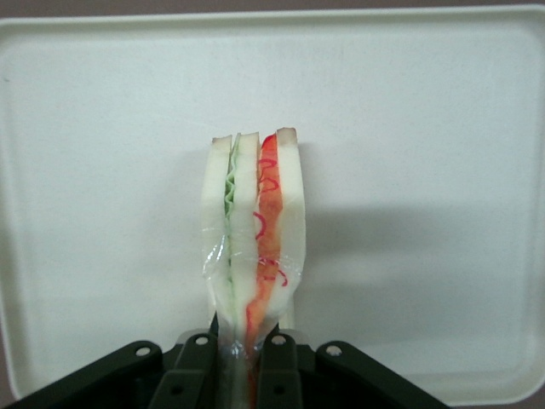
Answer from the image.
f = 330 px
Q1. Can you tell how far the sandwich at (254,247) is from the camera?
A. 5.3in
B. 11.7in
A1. A.

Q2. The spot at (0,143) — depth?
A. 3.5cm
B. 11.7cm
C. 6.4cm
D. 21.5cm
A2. D.

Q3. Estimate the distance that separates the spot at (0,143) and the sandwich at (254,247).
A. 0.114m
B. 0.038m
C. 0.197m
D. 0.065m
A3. C.

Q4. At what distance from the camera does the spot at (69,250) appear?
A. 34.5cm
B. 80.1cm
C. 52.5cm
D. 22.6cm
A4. D.

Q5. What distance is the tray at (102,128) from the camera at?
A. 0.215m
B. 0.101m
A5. A.

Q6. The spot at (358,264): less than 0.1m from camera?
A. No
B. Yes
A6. A.

